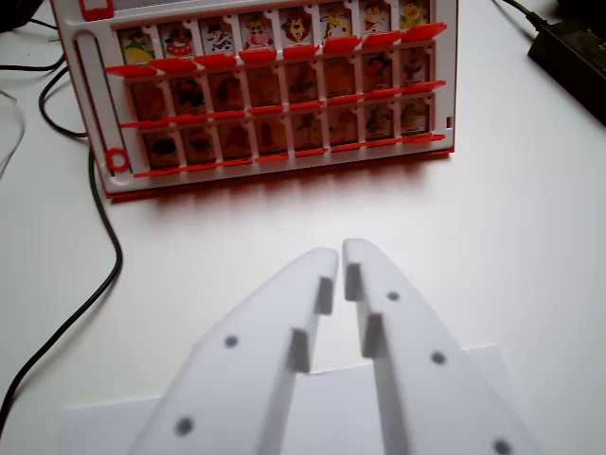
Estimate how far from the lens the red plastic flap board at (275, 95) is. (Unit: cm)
About 27.4 cm.
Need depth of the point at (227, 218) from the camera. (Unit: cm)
I'd say 27.5 cm.
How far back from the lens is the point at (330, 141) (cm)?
Around 28.6 cm.
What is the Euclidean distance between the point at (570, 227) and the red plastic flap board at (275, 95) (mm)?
~258 mm
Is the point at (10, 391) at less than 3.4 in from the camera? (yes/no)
no
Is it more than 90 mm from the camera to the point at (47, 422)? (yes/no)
yes
